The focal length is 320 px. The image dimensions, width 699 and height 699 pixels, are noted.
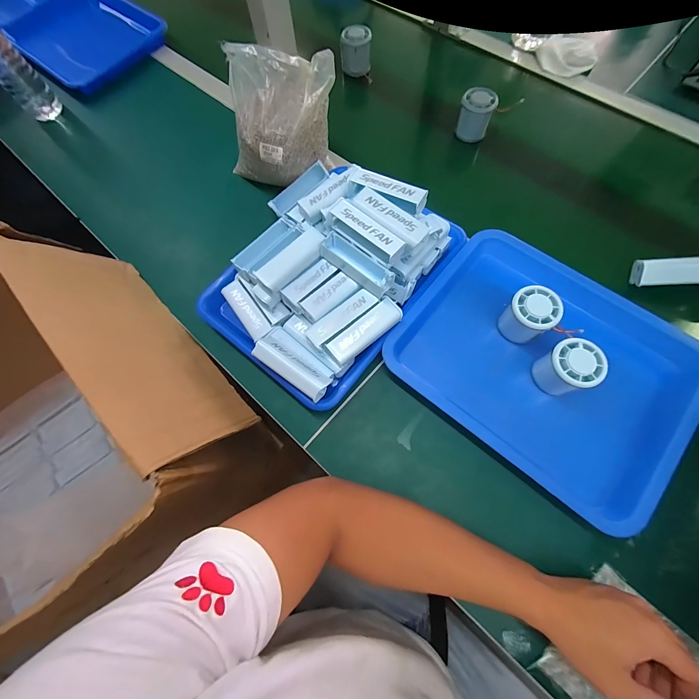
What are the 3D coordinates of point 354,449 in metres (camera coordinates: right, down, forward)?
(0.007, 0.124, 0.403)

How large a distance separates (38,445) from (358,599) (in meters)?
0.643

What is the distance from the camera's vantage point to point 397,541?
32.3 cm

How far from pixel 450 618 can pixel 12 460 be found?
813 millimetres

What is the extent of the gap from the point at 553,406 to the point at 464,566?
0.758 feet

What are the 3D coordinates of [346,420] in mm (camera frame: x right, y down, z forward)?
(-4, 91, 415)

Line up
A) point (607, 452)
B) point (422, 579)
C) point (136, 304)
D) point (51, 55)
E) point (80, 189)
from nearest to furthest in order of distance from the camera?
1. point (422, 579)
2. point (607, 452)
3. point (136, 304)
4. point (80, 189)
5. point (51, 55)

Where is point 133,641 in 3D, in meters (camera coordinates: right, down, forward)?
(-0.110, 0.148, 0.165)

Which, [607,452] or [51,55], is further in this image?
[51,55]

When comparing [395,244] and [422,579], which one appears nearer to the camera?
[422,579]

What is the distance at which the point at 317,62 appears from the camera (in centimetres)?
43.4

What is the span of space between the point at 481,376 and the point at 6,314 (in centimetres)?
72.3

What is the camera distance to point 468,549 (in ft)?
1.093

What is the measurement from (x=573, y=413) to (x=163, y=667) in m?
0.457

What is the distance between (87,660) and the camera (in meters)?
0.153

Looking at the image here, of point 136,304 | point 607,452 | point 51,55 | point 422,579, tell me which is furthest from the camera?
point 51,55

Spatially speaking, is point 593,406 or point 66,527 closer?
point 66,527

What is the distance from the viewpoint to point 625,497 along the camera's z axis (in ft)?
1.135

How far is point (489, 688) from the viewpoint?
0.426 meters

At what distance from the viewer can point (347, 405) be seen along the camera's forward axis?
0.421 m

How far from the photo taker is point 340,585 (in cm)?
48.8

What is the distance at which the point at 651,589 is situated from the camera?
1.116 feet

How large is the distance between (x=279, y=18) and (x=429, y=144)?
0.558 metres
